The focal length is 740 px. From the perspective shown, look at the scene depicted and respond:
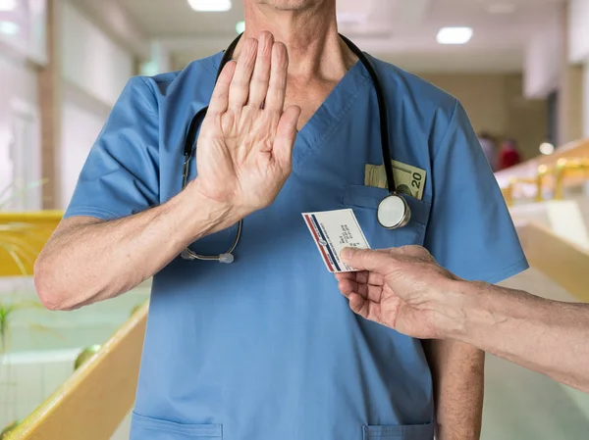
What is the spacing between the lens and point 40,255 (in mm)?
983

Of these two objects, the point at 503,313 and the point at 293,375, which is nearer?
the point at 503,313

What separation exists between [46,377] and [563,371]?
1396 millimetres

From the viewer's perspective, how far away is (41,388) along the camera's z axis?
1748 mm

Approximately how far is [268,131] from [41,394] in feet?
3.67

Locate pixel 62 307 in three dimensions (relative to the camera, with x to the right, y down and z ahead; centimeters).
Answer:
(-30, 11, 97)

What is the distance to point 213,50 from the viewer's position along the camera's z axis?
420 inches

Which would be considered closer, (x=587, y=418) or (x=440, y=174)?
(x=440, y=174)

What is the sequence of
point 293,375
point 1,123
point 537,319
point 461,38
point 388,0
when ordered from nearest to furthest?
point 537,319 < point 293,375 < point 1,123 < point 388,0 < point 461,38

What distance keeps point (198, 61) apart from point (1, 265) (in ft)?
6.06

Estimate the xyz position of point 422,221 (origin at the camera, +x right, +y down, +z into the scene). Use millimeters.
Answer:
(196, 3, 1138)

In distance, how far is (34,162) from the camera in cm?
755

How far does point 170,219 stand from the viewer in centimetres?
89

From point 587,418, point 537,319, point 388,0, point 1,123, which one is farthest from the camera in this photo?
point 388,0

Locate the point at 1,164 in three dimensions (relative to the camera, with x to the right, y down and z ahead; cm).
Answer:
(-259, -49, 656)

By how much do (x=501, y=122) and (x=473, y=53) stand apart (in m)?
2.32

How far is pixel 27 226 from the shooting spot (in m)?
2.56

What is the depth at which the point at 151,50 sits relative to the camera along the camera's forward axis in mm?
10656

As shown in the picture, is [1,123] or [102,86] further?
[102,86]

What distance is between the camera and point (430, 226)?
118 cm

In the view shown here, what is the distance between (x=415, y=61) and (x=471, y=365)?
36.9ft

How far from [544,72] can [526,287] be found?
846 cm

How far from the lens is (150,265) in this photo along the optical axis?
910 millimetres
